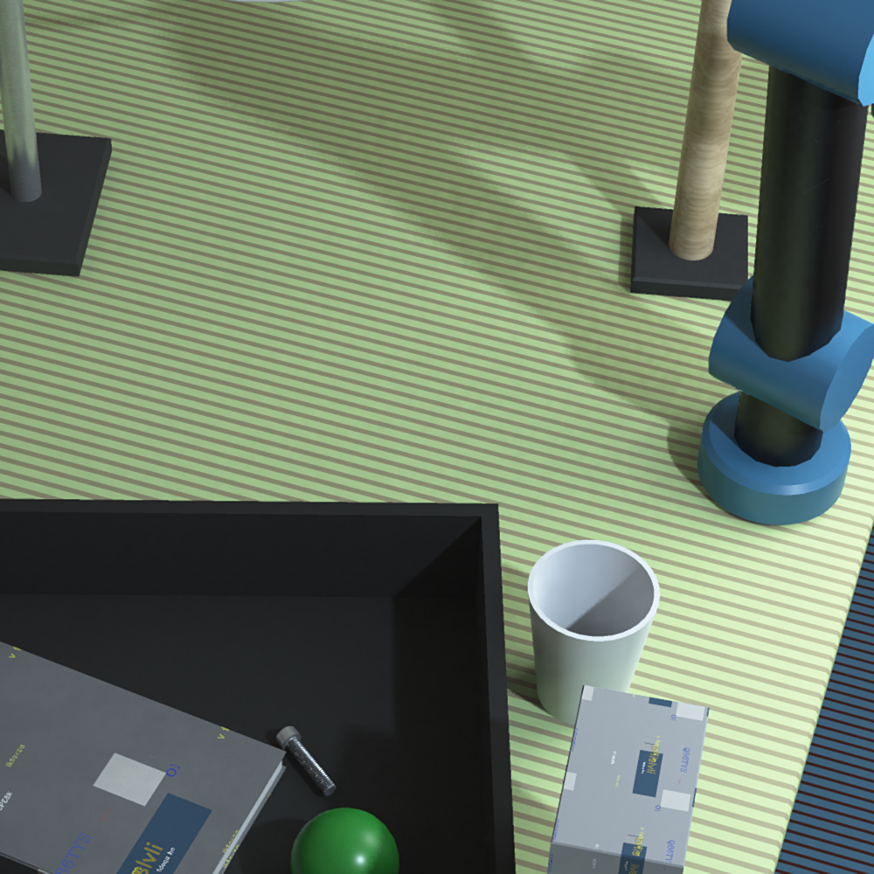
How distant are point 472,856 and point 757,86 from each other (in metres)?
0.703

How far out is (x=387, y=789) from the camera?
4.627ft

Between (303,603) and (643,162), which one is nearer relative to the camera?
(303,603)

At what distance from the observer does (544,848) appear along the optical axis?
1391mm

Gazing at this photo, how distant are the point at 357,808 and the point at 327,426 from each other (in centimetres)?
29.2

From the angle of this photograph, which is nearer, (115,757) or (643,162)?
(115,757)

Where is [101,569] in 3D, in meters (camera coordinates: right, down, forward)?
(-0.193, 0.076, 1.482)

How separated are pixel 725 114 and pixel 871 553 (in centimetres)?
87.1

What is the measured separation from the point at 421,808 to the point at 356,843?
90 mm

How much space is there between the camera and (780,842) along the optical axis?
1.401 meters

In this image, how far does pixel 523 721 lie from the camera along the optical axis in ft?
4.757

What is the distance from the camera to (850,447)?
5.129 ft

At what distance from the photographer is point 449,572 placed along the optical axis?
1490 millimetres

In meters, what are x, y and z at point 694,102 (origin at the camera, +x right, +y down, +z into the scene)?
(0.161, -0.210, 1.611)

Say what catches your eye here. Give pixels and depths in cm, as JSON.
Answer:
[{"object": "bolt", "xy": [304, 759], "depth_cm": 141.1}]

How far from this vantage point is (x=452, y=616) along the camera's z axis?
4.911 feet

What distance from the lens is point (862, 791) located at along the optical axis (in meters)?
2.207

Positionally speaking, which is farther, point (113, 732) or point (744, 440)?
point (744, 440)
